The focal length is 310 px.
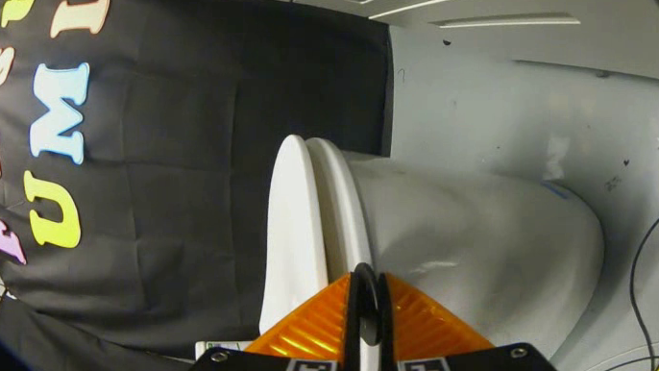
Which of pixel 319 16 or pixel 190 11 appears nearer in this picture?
pixel 190 11

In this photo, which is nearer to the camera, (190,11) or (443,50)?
(443,50)

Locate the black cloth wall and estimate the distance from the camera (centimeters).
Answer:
[212,171], 96.1 centimeters

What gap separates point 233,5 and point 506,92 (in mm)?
937

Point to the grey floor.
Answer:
[616,113]

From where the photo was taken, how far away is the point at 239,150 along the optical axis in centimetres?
97.4

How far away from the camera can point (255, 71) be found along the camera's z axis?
95.0cm

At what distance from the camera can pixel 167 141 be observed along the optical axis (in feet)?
2.993

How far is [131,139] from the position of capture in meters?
0.879

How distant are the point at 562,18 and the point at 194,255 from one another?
112.4 centimetres

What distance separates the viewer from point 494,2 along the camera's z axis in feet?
0.647

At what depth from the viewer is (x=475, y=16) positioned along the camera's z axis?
0.884 feet

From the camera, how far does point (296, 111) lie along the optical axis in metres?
1.002

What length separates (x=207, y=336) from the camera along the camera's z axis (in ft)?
3.311

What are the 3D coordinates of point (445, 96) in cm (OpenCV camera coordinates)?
(29.4, -25.8, 73.5)

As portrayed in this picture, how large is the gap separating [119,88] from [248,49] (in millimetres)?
479

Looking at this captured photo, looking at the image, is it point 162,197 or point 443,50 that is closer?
point 443,50

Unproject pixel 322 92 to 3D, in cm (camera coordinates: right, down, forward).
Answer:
(-3.0, -35.4, 101.6)

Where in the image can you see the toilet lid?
(291,229)

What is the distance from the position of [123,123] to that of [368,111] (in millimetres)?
855
